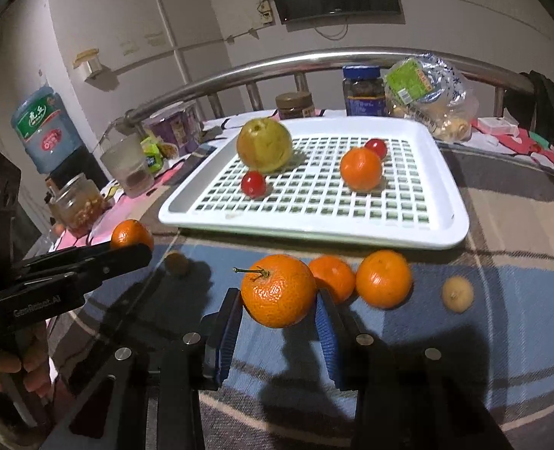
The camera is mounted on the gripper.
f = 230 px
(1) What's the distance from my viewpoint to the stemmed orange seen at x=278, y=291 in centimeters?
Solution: 10.3
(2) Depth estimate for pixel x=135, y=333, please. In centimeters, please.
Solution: 17.5
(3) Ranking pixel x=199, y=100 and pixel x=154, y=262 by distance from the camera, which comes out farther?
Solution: pixel x=199, y=100
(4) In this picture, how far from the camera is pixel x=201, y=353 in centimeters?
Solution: 6.8
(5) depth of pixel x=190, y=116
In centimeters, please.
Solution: 44.3
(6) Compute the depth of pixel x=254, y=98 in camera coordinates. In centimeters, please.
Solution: 59.2
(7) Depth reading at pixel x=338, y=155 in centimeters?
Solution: 29.5
